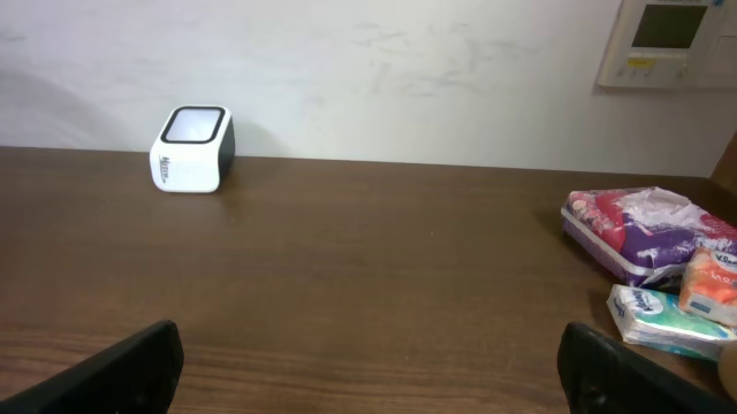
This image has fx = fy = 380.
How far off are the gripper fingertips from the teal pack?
Approx. 30.1 centimetres.
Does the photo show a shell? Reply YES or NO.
NO.
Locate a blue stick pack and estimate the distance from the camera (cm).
Blue stick pack not found.
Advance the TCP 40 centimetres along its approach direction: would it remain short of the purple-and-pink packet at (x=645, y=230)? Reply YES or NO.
NO.
